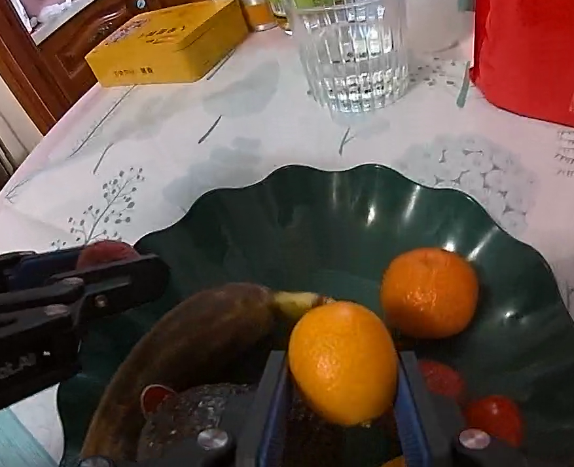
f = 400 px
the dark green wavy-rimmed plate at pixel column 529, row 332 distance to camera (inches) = 5.4
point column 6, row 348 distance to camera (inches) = 3.0
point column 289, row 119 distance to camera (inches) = 11.4
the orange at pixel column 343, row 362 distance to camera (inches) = 3.9
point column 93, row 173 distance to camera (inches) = 12.8
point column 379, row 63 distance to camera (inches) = 10.0
